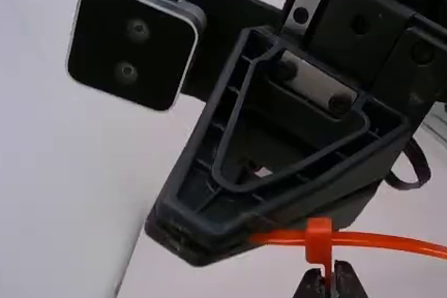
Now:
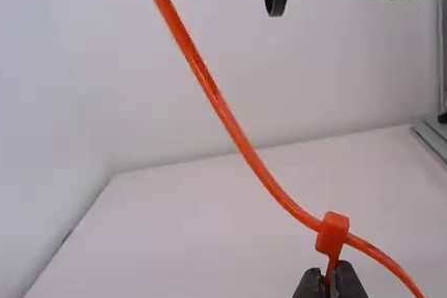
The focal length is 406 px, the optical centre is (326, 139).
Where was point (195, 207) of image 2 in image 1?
hidden
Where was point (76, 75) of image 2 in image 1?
[91, 129]
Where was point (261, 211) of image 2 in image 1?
hidden
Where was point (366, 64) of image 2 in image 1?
hidden
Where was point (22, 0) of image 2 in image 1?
[30, 72]
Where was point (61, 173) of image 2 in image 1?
[99, 227]
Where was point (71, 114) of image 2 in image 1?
[96, 168]
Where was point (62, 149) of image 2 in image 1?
[95, 204]
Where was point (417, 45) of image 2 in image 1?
hidden
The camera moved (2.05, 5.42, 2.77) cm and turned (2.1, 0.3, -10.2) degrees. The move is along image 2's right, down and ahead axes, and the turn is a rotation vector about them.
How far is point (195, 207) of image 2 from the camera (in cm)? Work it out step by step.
In image 1: hidden, so can't triangulate
Depth ≈ 71.7 cm
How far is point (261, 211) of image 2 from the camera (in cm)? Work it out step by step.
In image 1: hidden, so can't triangulate
Depth ≈ 67.8 cm
